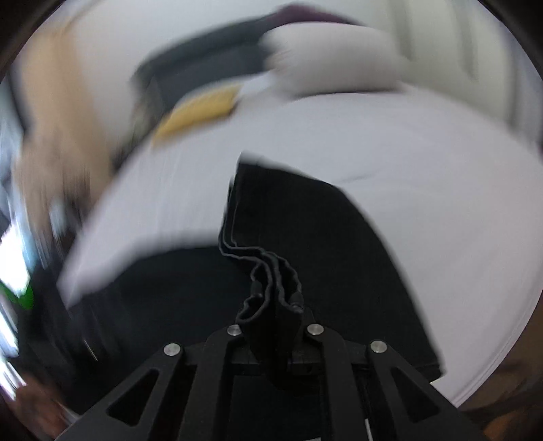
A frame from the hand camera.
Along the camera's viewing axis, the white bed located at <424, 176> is 11.9 in out.
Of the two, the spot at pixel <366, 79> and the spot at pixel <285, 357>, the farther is the spot at pixel <366, 79>.
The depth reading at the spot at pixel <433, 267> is 7.7 in.
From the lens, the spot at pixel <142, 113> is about 54.9 in away.
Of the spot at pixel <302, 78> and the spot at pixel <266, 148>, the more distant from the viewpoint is the spot at pixel <302, 78>.
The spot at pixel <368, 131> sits 18.3 in from the camera.
